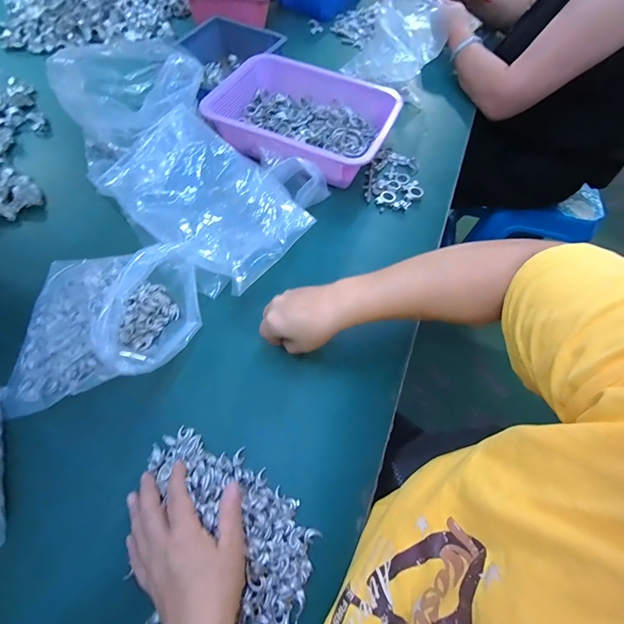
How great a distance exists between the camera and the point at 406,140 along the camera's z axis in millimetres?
653

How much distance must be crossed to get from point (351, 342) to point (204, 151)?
1.198ft

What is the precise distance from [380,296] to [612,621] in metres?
0.256

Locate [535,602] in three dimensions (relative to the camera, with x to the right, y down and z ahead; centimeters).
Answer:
(9.7, 12.7, 14.6)

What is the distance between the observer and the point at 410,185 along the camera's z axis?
58.8 cm

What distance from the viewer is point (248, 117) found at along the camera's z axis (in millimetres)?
613

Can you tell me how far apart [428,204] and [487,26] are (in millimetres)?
707

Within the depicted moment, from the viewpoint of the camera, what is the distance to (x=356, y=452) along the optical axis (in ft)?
1.316

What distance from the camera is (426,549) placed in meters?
0.225

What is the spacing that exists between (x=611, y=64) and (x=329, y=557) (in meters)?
0.945

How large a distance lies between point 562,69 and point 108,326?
89.7cm

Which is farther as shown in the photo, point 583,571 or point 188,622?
point 188,622

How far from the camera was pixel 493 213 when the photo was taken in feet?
3.230

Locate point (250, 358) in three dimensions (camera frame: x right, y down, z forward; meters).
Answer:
(-0.083, 0.062, 0.449)

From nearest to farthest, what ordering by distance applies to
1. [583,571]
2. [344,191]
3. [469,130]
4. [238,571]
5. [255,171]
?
[583,571], [238,571], [255,171], [344,191], [469,130]

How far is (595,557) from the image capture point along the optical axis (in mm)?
139

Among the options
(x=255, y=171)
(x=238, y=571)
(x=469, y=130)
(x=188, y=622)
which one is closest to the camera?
(x=188, y=622)

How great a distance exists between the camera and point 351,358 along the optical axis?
0.459 meters

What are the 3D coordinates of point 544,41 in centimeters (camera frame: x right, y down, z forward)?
(41.8, -48.6, 60.2)

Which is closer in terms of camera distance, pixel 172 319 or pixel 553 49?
pixel 172 319

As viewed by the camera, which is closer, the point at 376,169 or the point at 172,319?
the point at 172,319

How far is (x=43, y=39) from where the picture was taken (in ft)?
2.345

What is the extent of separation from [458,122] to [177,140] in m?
0.557
